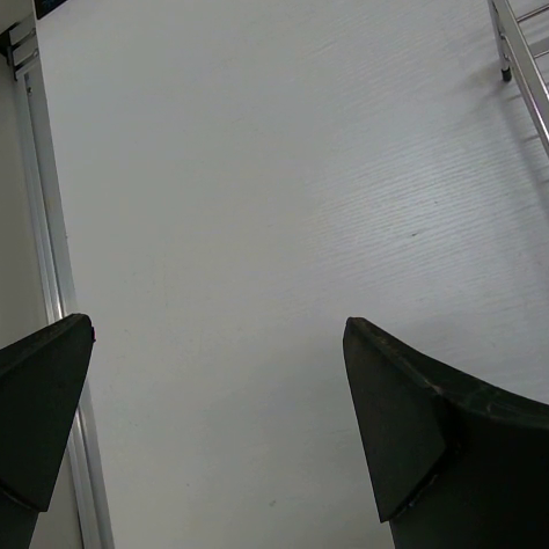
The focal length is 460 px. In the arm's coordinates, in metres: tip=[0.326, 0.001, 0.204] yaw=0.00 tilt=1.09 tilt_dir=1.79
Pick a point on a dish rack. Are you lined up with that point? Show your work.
Dish rack: pixel (519, 57)
Where the gripper would land if it went straight down: (335, 339)
Error right in the image ≈ 0.110 m
Error up in the image ≈ 0.122 m
Image right, in the arm's axes = (cos(yaw), sin(yaw)) = (cos(0.00), sin(0.00)) = (1.000, 0.000)
Image up, in the arm's axes = (-sin(yaw), cos(yaw)) = (0.000, 1.000)
Move = error right * image right + error up * image up = 0.110 * (1.000, 0.000) + 0.122 * (0.000, 1.000) = (0.110, 0.122) m
Goal = tip + move = (0.326, 0.001) + (0.110, 0.122) = (0.436, 0.123) m
Distance to move = sqrt(0.110^2 + 0.122^2) = 0.164 m
Lined up (within 0.02 m)? 0.164 >= 0.02, so no
